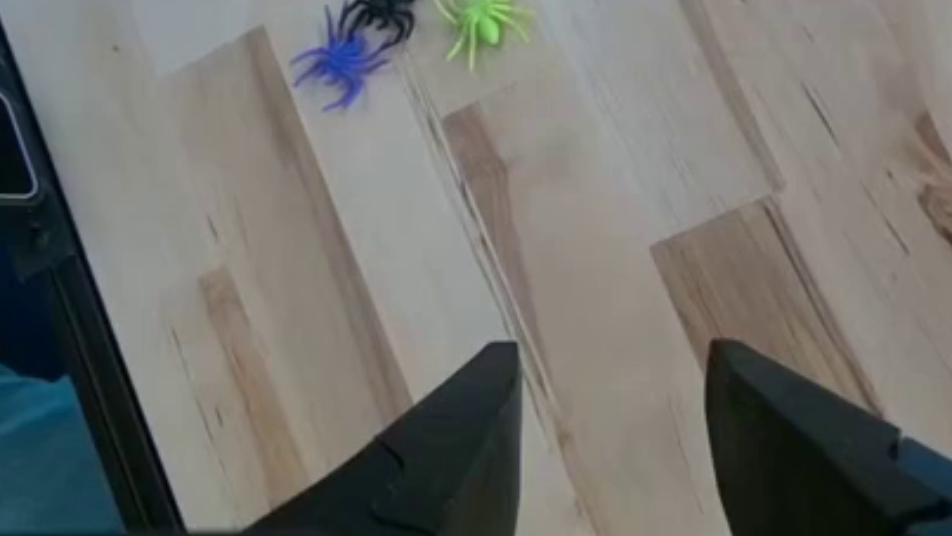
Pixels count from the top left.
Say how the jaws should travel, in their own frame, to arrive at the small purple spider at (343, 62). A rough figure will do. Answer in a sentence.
Your fingertips get to the small purple spider at (343, 62) if you move the hand 8 centimetres to the left, 2 centimetres up and 16 centimetres forward.
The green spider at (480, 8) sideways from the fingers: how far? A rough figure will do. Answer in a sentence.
The side offset from the fingertips to the green spider at (480, 8) works out to 3 centimetres to the left.
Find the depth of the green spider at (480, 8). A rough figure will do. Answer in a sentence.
The green spider at (480, 8) is at a depth of 24 centimetres.
